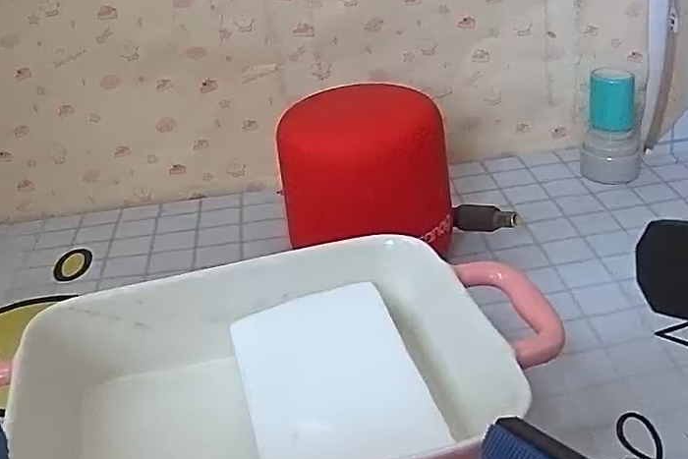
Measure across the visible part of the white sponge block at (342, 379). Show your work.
True size ~ 5.6 cm
Edges: (248, 405), (411, 362)
Apparent size = sqrt((411 - 248)**2 + (405 - 362)**2) = 169 px
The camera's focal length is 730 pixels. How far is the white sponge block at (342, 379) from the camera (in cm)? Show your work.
Depth = focal length * true size / apparent size = 730 * 5.6 / 169 = 24.2 cm
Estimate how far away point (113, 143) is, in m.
0.429
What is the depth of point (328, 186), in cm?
30.3
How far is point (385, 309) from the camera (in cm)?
26.5
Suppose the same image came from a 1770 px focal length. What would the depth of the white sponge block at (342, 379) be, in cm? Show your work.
Depth = focal length * true size / apparent size = 1770 * 5.6 / 169 = 58.7 cm
